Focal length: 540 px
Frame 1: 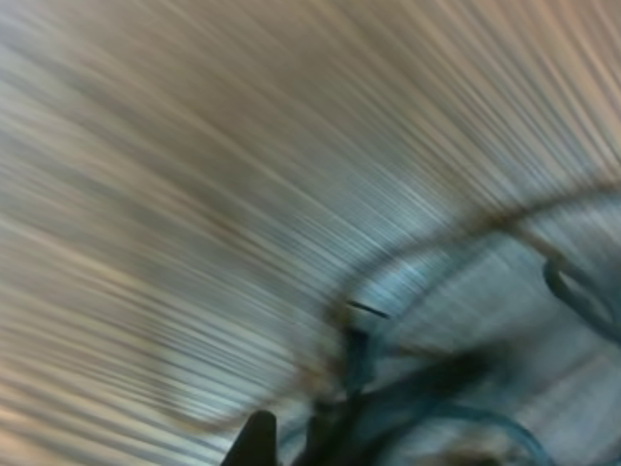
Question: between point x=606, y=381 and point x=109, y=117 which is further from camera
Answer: point x=606, y=381

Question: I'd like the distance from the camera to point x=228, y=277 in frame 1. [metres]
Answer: 0.122 m

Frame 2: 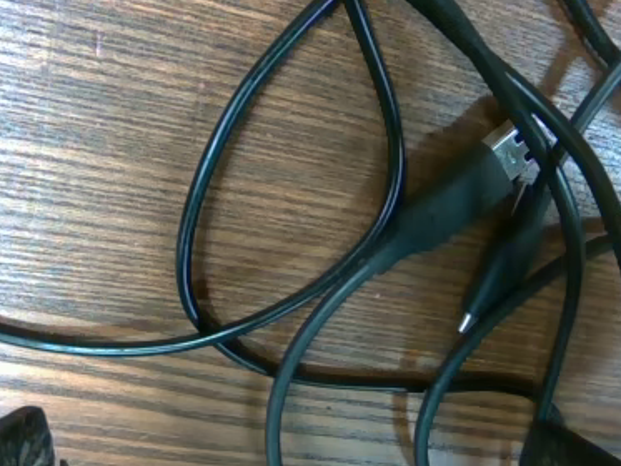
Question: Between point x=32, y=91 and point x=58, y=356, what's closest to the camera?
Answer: point x=32, y=91

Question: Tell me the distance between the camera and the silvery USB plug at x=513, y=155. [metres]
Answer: 0.123 m

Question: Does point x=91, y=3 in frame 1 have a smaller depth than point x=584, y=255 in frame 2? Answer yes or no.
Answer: yes

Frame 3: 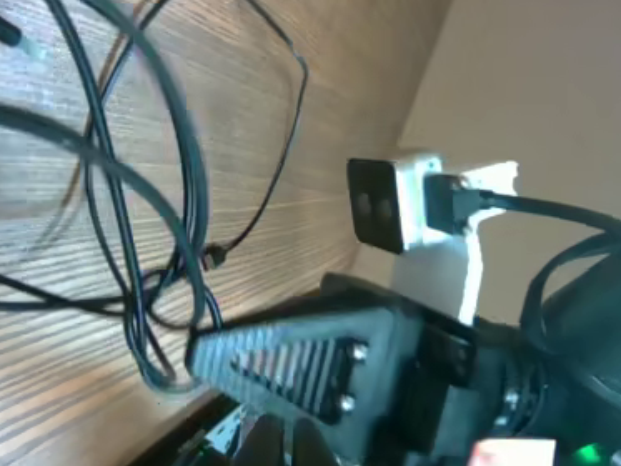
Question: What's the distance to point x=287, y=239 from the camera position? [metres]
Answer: 0.590 m

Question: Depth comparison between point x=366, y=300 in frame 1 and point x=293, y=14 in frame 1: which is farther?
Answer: point x=366, y=300 in frame 1

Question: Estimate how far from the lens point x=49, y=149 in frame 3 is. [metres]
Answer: 0.243 m

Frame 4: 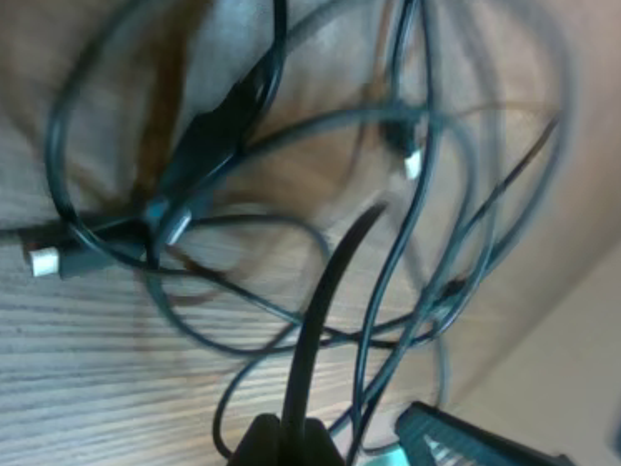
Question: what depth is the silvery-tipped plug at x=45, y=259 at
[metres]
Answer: 0.139 m

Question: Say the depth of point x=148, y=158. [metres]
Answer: 0.140 m

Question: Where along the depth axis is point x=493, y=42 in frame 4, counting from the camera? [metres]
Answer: 0.212 m

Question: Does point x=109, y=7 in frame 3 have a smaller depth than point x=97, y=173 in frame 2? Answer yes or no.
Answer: no

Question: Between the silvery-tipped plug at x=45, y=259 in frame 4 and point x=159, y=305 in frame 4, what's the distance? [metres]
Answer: 0.052 m

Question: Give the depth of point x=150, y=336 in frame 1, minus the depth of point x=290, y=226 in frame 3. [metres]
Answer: -0.459 m

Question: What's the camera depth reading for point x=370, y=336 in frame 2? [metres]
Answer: 0.140 m

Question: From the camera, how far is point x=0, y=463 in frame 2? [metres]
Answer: 0.077 m

